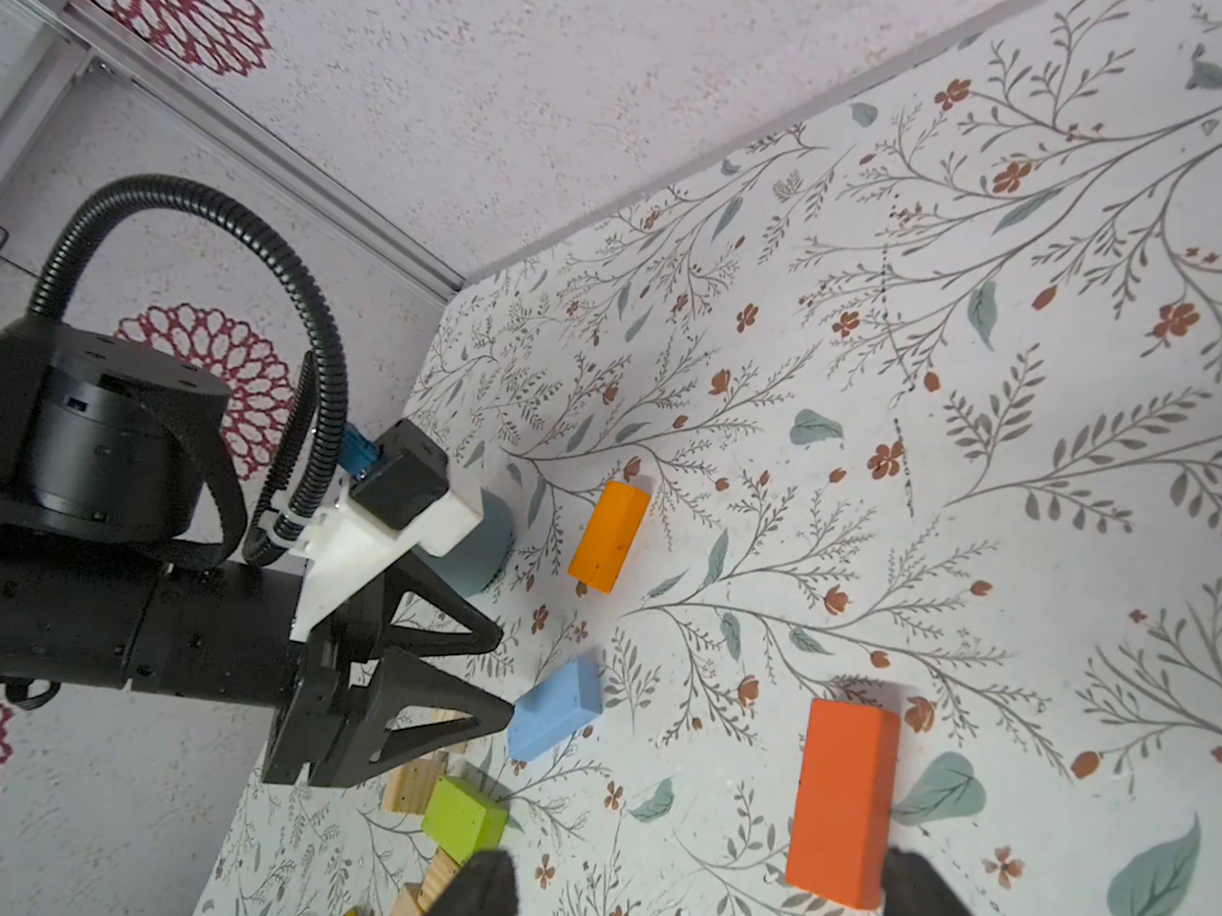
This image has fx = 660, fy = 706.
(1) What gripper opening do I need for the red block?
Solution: About 32 mm
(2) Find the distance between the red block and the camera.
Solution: About 223 mm
